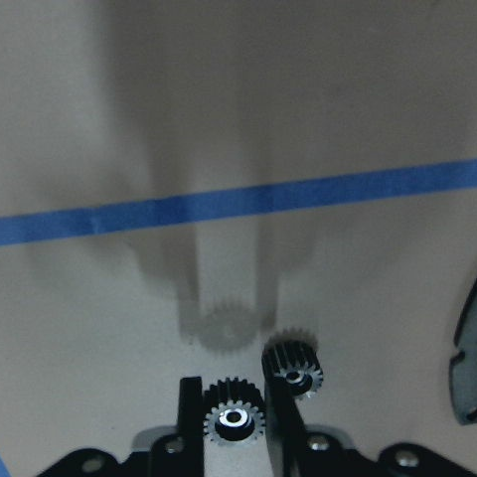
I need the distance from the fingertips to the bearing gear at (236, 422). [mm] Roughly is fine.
10 mm
